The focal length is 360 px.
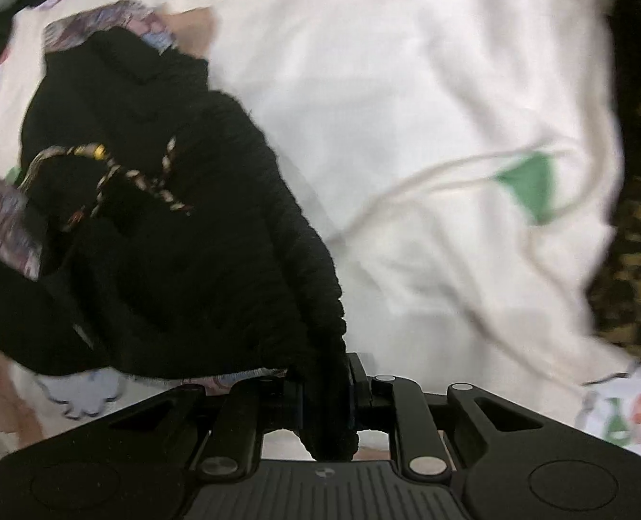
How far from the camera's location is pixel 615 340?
155 mm

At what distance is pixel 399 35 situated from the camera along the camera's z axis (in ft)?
0.73

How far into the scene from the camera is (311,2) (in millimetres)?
241

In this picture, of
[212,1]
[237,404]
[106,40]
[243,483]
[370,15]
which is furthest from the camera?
[212,1]

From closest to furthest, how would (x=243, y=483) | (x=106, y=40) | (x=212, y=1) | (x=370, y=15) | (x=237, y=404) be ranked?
(x=243, y=483) < (x=237, y=404) < (x=106, y=40) < (x=370, y=15) < (x=212, y=1)

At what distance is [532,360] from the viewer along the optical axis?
7.60 inches

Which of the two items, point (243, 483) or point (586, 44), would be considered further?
point (586, 44)

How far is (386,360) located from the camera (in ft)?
0.72

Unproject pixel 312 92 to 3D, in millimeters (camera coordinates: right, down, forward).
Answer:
(-6, -122, 238)

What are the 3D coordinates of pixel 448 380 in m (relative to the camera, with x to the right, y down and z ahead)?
(0.083, 0.077, 0.209)

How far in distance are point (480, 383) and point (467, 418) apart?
15.7 cm

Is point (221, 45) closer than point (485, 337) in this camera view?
No

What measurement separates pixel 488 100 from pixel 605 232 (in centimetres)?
11.9

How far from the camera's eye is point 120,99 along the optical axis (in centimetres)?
16.8

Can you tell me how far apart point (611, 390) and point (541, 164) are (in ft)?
0.55

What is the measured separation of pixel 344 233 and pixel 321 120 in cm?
8.3

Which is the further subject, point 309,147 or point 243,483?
point 309,147

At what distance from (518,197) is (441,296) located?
8.2 centimetres

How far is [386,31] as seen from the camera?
22.5 cm

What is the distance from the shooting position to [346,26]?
23.3 cm

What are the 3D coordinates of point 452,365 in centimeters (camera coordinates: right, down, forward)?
(8.4, 6.7, 20.9)

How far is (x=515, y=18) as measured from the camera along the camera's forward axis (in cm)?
19.4

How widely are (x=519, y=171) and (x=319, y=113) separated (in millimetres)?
142
